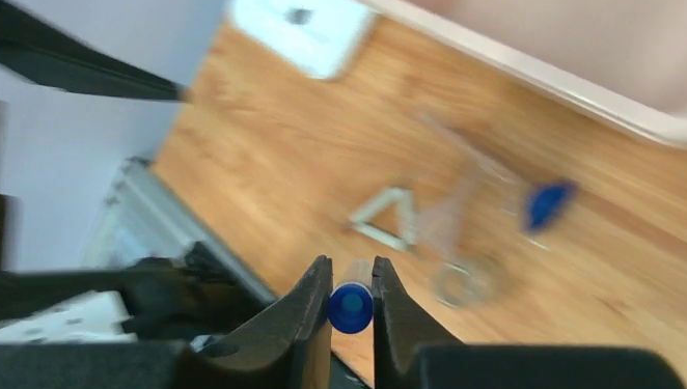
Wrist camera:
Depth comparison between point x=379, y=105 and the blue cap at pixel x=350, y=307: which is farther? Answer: Point x=379, y=105 is deeper.
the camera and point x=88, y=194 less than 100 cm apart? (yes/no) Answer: yes
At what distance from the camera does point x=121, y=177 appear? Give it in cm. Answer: The depth is 71.4 cm.
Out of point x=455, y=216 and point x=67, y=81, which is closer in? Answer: Point x=67, y=81 is nearer.
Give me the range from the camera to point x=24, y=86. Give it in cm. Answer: 57.0 cm.
